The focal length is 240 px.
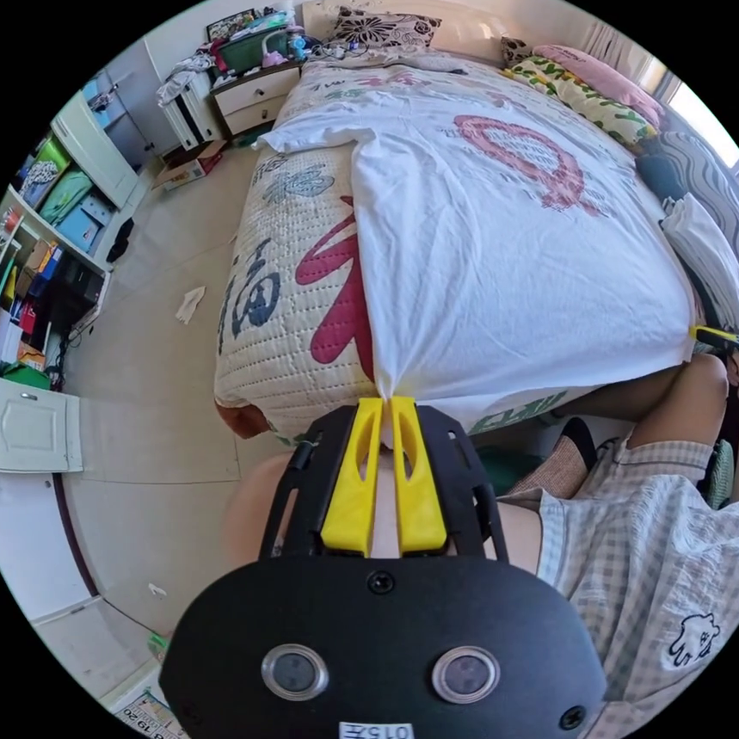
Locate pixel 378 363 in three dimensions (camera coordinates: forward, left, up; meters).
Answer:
(0.141, -0.005, 0.004)

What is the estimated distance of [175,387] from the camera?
0.665 meters

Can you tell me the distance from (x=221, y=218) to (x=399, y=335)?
1.136m

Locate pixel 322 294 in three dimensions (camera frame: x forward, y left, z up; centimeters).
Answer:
(15.5, 3.1, 4.9)

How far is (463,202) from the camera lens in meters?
0.188

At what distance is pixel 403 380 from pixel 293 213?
17.8 centimetres

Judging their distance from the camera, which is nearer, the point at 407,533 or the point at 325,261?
the point at 407,533

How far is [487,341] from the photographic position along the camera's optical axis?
15.5cm

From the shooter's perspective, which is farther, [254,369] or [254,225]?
[254,225]

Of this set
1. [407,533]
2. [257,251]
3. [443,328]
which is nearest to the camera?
[407,533]

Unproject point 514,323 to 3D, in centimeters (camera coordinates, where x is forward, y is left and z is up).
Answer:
(15.9, -10.6, 3.6)

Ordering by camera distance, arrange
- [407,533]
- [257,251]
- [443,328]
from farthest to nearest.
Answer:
[257,251] > [443,328] > [407,533]

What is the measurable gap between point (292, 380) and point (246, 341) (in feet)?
0.155

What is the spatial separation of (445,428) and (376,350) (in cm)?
6.4

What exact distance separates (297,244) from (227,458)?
666mm

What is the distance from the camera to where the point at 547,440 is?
1.776ft

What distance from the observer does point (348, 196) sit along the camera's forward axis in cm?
19.0

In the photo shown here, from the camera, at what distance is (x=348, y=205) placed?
0.185m

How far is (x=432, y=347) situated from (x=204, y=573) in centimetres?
99.6

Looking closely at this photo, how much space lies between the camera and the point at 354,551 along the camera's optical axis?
0.056 m

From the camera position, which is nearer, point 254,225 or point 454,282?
point 454,282

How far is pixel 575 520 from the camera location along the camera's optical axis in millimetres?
202

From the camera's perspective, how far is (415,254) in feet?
0.521
